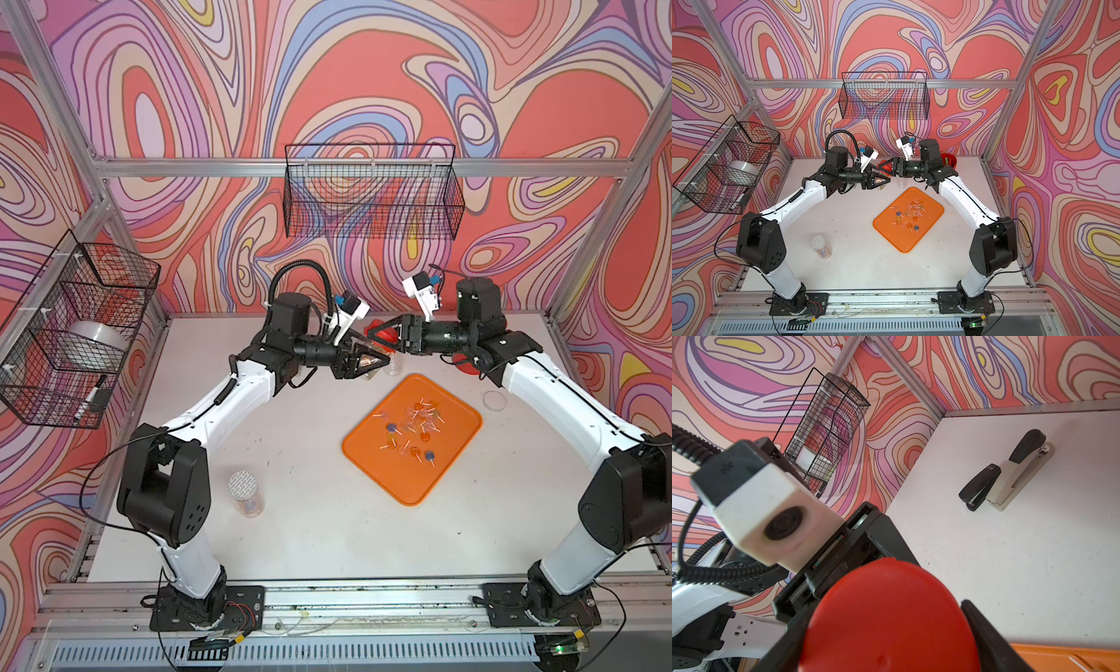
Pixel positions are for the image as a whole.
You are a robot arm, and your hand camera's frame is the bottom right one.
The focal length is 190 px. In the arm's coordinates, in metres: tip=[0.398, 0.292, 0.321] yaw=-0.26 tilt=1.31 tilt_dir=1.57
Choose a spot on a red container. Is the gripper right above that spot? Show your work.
Red container: pixel (884, 618)
Where the gripper would land: (894, 610)
Error right in the image ≈ 0.012 m (as if seen from straight overhead; perspective puts the point's pixel left of the landing spot)
Error up in the image ≈ -0.008 m
Image right, in the arm's axes = (cos(yaw), sin(yaw)) = (cos(-0.26), sin(-0.26)) = (0.966, -0.257)
Image up, in the arm's axes = (-sin(yaw), cos(yaw)) = (0.257, 0.966)
Move = error right × image right + error up × image up = 0.012 × (0.966, -0.257) + (-0.008) × (0.257, 0.966) = (0.010, -0.011) m
New position = tip + move = (0.398, 0.292) + (0.010, -0.011) = (0.408, 0.281) m
Length of the move = √(0.010² + (-0.011)²) = 0.015 m
Lined up (within 0.02 m)? 0.015 < 0.02, so yes
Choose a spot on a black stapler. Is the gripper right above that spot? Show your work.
Black stapler: pixel (980, 486)
Where the gripper would land: (894, 610)
Error right in the image ≈ 0.012 m
Error up in the image ≈ 0.279 m
Image right, in the arm's axes = (cos(yaw), sin(yaw)) = (cos(-0.26), sin(-0.26)) = (0.966, -0.257)
Image up, in the arm's axes = (-sin(yaw), cos(yaw)) = (0.257, 0.966)
Move = error right × image right + error up × image up = 0.012 × (0.966, -0.257) + 0.279 × (0.257, 0.966) = (0.083, 0.266) m
New position = tip + move = (0.398, 0.292) + (0.083, 0.266) = (0.481, 0.558) m
Length of the move = √(0.083² + 0.266²) = 0.279 m
Lined up (within 0.02 m)? 0.279 ≥ 0.02, so no
